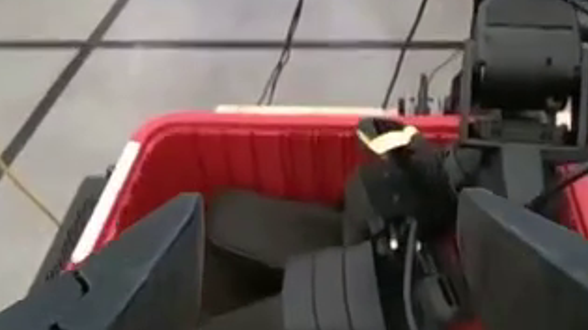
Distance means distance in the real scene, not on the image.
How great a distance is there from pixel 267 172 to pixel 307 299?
18.4 centimetres

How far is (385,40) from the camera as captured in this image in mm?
2791

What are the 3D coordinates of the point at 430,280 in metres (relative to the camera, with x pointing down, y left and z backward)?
(0.086, -0.102, -0.468)

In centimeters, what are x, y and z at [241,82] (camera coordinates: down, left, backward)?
(-35.7, 22.6, -259.0)

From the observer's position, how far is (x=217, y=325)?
22.68 inches

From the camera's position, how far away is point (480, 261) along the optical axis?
99mm

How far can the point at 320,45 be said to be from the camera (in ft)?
9.151

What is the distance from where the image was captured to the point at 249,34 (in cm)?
288.9

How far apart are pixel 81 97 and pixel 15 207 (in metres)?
0.658

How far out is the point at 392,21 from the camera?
9.519ft

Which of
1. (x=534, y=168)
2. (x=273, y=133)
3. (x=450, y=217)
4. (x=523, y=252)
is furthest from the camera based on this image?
(x=273, y=133)

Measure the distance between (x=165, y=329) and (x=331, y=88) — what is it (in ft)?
8.132

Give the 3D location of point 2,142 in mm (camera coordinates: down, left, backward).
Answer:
(-89, 1160, -2368)

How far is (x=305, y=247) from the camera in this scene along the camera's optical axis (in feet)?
2.052

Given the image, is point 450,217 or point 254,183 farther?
point 254,183

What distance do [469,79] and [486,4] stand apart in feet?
0.193

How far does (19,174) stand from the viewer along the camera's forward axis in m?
2.225

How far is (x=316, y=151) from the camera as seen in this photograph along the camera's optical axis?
64.1cm

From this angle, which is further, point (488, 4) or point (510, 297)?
point (488, 4)

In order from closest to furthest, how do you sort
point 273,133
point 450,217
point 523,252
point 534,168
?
point 523,252 < point 534,168 < point 450,217 < point 273,133

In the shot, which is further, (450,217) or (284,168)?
(284,168)

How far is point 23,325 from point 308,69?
8.616 ft

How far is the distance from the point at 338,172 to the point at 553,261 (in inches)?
22.66
